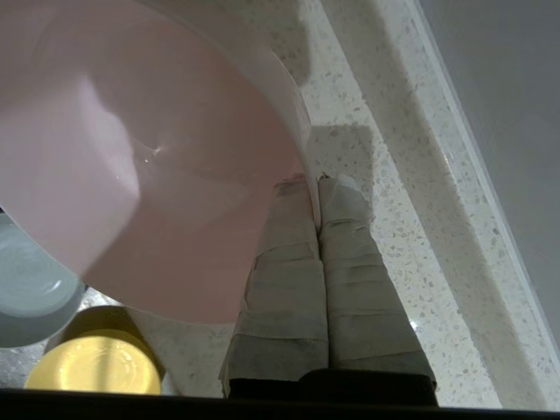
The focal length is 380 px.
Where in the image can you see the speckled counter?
[413, 221]

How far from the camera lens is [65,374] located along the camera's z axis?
14.40 inches

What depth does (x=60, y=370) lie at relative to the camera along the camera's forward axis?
0.364 m

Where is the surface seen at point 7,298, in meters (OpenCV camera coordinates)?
(-0.274, 0.090, 0.370)

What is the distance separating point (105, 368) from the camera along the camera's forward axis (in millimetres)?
377

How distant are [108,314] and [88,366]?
53mm

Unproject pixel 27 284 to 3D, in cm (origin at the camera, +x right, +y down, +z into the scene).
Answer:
(-25.5, 7.6, 37.2)

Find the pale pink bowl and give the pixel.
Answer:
[105,151]

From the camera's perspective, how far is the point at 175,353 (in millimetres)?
397

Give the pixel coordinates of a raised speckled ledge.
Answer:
(460, 174)

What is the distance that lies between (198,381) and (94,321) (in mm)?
126

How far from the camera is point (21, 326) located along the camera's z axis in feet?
1.221

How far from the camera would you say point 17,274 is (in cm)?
37.0

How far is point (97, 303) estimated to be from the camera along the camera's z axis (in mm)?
382

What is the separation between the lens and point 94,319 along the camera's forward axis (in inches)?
14.91
